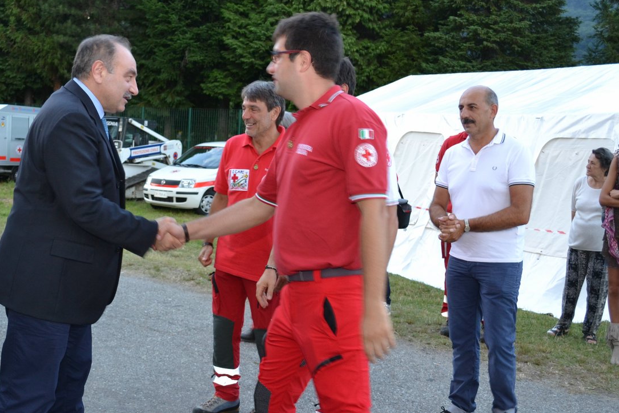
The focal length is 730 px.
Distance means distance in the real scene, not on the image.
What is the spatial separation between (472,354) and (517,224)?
879 millimetres

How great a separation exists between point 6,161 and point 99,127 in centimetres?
2060

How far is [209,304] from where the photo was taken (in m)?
8.05

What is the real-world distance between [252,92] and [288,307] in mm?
1894

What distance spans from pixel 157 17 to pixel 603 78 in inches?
1036

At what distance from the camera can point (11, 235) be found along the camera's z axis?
3111 mm

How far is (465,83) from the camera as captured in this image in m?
12.8

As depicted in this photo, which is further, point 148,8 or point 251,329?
point 148,8

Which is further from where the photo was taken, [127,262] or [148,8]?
[148,8]

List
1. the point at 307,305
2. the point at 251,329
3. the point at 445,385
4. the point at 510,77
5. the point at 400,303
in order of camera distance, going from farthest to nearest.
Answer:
the point at 510,77, the point at 400,303, the point at 251,329, the point at 445,385, the point at 307,305

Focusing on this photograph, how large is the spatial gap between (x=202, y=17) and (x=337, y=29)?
32668mm

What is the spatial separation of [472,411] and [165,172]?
13.1 m

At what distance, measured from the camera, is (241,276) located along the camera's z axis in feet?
15.1

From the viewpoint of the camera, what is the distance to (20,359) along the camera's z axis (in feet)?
10.0

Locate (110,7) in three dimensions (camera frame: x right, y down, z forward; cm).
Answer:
(-950, -950, 3462)

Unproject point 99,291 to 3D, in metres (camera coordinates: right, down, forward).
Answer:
(-0.94, 0.38, 3.22)

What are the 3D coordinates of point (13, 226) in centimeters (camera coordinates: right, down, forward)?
(-129, 9, 312)

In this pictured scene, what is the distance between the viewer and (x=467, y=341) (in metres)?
4.74

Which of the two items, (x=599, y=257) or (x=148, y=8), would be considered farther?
(x=148, y=8)

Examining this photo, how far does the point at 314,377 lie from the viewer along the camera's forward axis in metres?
2.93

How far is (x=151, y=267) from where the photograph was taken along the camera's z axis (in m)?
10.1

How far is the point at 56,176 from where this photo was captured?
3018 mm

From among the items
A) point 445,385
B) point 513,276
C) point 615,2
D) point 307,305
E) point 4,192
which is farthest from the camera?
point 615,2
